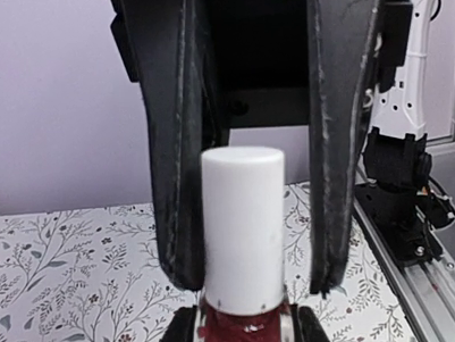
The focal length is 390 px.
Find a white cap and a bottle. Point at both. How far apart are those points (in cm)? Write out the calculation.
White cap: pixel (242, 178), depth ≈ 6.5 cm
Bottle: pixel (244, 331), depth ≈ 6.7 cm
Gap in the image plane ≈ 3.0 cm
Depth gap = 6.7 - 6.5 = 0.2 cm
Distance = √(gap in the image plane² + depth gap²) = √(3.0² + 0.2²) = 3.0 cm
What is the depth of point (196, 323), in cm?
7.3
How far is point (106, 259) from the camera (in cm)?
53.2
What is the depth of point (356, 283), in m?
0.438
